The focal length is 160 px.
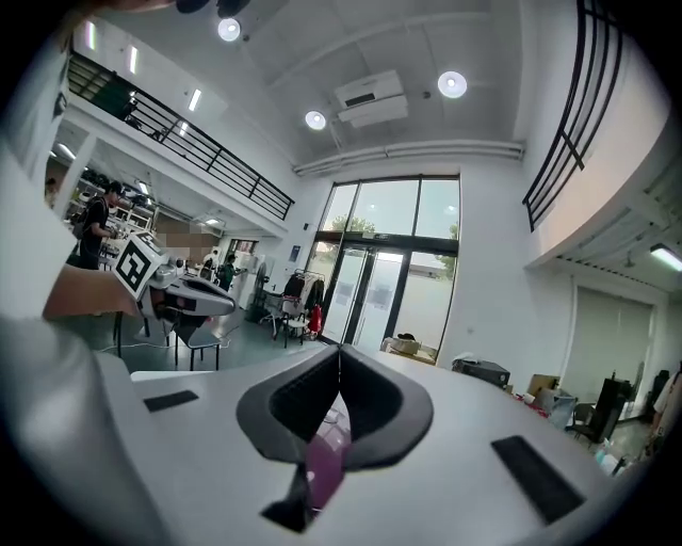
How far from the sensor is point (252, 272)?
4.405m

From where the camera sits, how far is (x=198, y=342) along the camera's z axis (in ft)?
3.615

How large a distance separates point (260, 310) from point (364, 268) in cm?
290.7

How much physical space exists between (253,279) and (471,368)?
496.7 cm

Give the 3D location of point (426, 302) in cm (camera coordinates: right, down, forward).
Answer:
(157.1, 62.8, 275.8)

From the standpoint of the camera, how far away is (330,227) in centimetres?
434.1

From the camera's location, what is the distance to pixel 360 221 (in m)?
3.929

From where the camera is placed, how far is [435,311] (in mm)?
2634

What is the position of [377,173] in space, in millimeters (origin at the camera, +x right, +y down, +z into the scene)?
(959, -2549, 3907)

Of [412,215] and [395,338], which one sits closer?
[395,338]

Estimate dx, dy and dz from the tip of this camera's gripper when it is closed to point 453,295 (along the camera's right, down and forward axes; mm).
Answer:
(1882, 409, 2278)

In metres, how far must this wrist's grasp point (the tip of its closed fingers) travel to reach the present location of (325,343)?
3.775

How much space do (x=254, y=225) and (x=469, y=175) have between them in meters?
5.857

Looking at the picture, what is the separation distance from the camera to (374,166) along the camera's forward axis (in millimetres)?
3736

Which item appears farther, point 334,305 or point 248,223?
point 248,223

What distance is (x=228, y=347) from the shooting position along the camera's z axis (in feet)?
6.730

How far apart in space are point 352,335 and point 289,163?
17.600 feet

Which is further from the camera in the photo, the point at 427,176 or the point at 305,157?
the point at 305,157

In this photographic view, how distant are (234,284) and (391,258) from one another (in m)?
4.638

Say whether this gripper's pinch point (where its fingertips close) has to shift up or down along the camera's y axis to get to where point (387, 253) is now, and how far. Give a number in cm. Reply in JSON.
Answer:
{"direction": "up", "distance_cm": 38.0}

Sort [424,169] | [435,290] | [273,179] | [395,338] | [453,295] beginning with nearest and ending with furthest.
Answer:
1. [395,338]
2. [453,295]
3. [435,290]
4. [424,169]
5. [273,179]

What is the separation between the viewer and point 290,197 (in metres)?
4.868

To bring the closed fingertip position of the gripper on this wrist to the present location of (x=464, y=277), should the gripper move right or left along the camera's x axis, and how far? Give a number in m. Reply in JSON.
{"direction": "right", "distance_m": 2.058}

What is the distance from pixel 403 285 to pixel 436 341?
47.72 inches

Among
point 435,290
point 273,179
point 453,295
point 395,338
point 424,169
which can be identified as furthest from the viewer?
point 273,179

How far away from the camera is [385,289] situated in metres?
3.198

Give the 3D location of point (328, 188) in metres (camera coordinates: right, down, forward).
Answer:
(-0.401, -2.444, 4.611)
